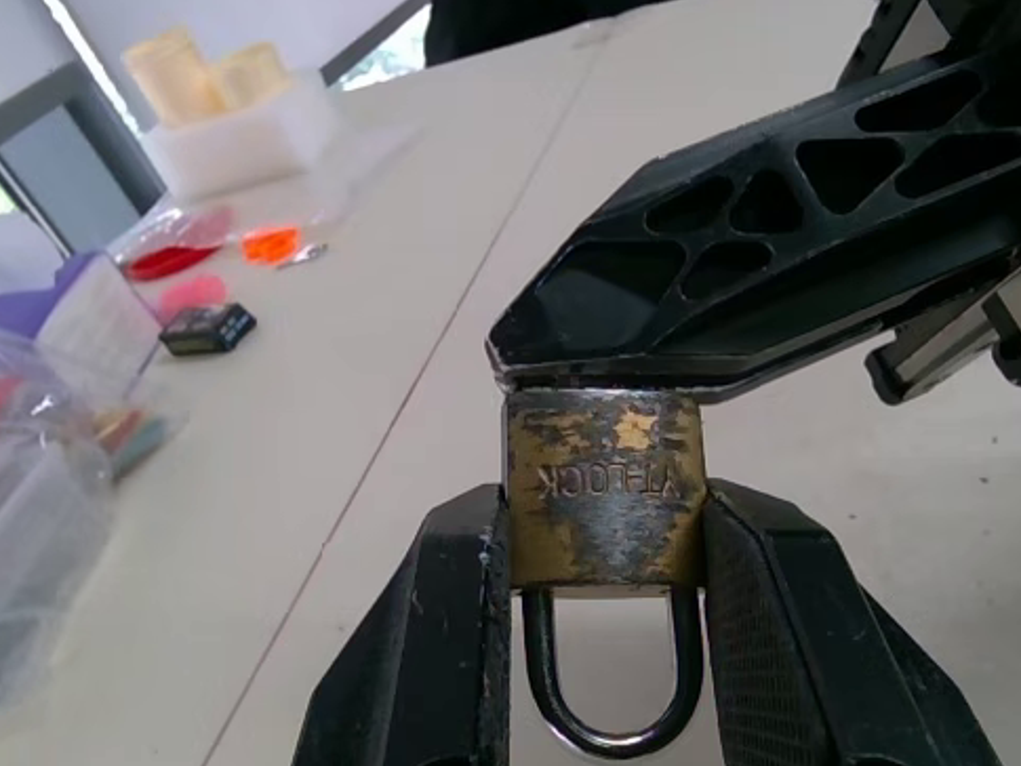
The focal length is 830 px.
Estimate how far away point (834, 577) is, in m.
0.071
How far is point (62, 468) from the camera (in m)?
0.332
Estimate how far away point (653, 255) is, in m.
0.096
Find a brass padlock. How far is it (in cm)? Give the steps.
Location: (605, 468)
Opposite edges: (508, 490), (706, 490)
Apparent size = 706 - 508 = 198 px
Actual size: about 2.3 cm
Depth = focal length * actual size / apparent size = 830 * 2.3 / 198 = 9.6 cm
